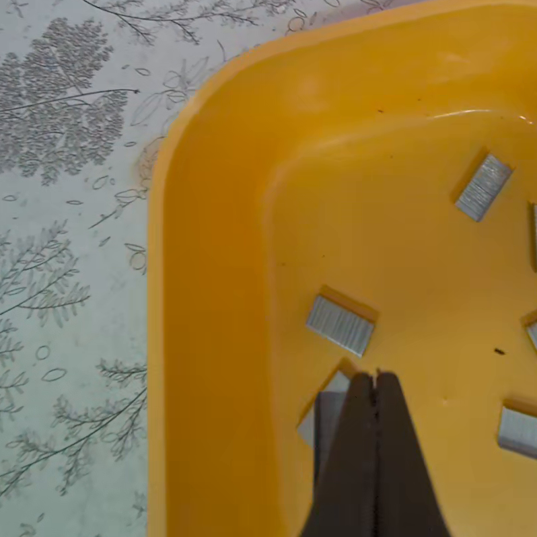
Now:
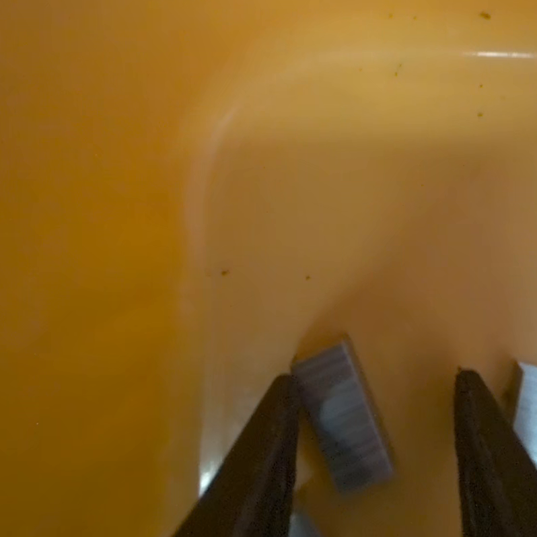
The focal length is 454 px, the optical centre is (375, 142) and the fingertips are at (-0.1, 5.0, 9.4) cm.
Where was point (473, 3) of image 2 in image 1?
[375, 107]
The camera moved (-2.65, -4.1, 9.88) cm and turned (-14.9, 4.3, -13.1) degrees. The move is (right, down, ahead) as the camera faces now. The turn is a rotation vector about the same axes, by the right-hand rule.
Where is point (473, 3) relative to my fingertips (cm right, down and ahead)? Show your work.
Match in image 1: (375, 107)
Lens distortion: small
With the camera's turn undone = (375, 107) rotated by (14.9, -4.3, 13.1) degrees = (362, -19)
Shift in x = 362 − 473 = -111 px
Pixels from centre = 362 − 375 = -13 px
Depth = (focal length × move right − pixels from centre × move ahead) ÷ shift = (454 × (-2.65) − (-13) × 9.88) ÷ (-111) = (-1203.1 − (-128.44)) ÷ (-111) = -1074.66 ÷ (-111) = 9.7 cm
Right of the camera ≈ 2.1 cm
Down from the camera ≈ -2.8 cm
From the fingertips = (right, down, depth) − fingertips = (2.1, -2.8, 9.7) − (-0.1, 5.0, 9.4) = (2.2, -7.8, 0.3) cm
If I closed now, would that point be between the fingertips? no
